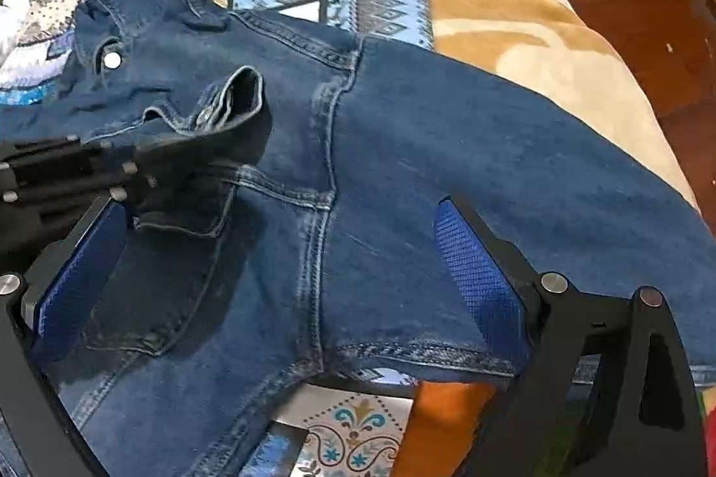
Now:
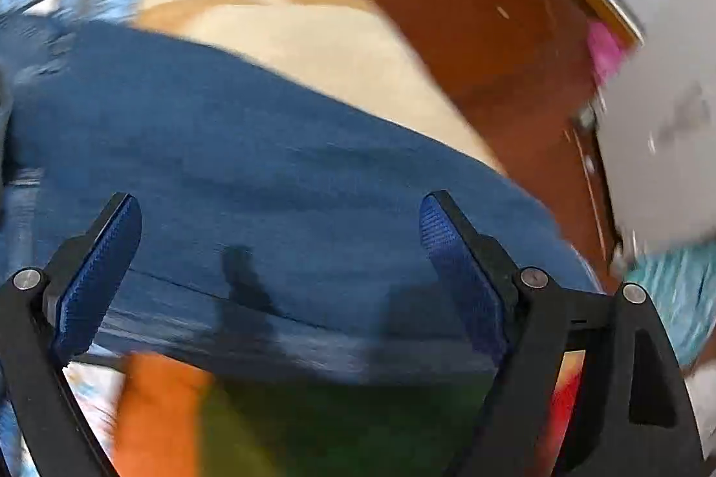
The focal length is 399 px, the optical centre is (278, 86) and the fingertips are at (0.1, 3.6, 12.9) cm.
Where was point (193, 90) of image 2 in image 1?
[518, 132]
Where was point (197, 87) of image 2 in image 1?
[522, 130]
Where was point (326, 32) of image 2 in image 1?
[592, 77]
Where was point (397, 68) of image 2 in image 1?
[640, 116]
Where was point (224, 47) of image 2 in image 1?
[542, 93]
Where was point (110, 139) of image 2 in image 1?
[417, 170]
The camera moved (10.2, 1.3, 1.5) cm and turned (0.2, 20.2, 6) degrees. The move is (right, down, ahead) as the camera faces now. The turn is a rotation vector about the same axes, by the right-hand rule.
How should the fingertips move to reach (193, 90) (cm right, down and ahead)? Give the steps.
Match in image 1: (518, 132)
Lens distortion: too large to triangulate
Depth by eye ~ 20.6 cm
Right of the camera = (x - centre x) * depth / focal length = (193 - 278) * 20.6 / 399 = -4.4 cm
Down from the camera = (y - centre y) * depth / focal length = (90 - 86) * 20.6 / 399 = 0.2 cm
From the fingertips = (right, down, depth) - fingertips = (-4.4, 0.2, 20.6) - (0.1, 3.6, 12.9) = (-4.5, -3.4, 7.7) cm
Would closing now pinch that exact spot? no
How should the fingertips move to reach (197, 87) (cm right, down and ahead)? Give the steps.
Match in image 1: (522, 130)
Lens distortion: too large to triangulate
Depth by eye ~ 20.6 cm
Right of the camera = (x - centre x) * depth / focal length = (197 - 278) * 20.6 / 399 = -4.2 cm
Down from the camera = (y - centre y) * depth / focal length = (87 - 86) * 20.6 / 399 = 0.1 cm
From the fingertips = (right, down, depth) - fingertips = (-4.2, 0.1, 20.6) - (0.1, 3.6, 12.9) = (-4.3, -3.5, 7.7) cm
Would closing now pinch that exact spot? no
